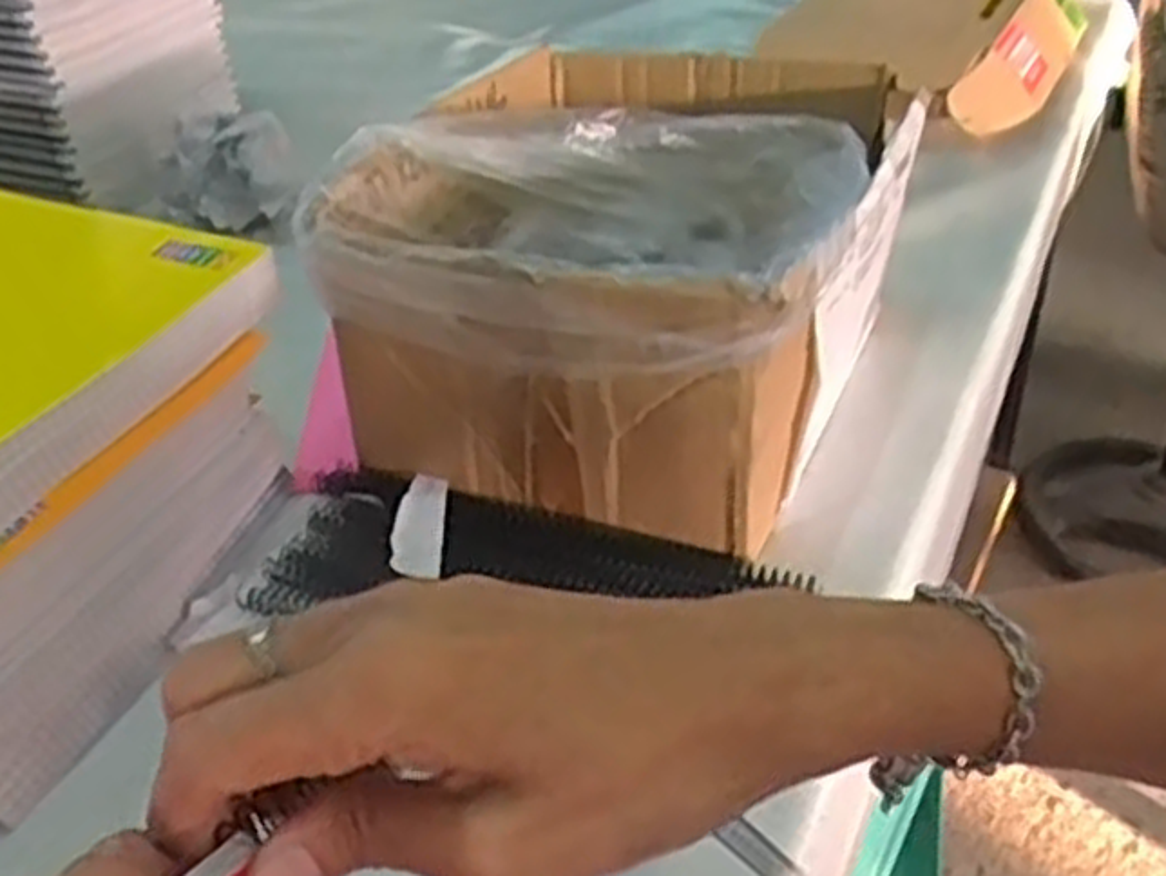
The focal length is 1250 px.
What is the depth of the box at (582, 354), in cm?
69.4
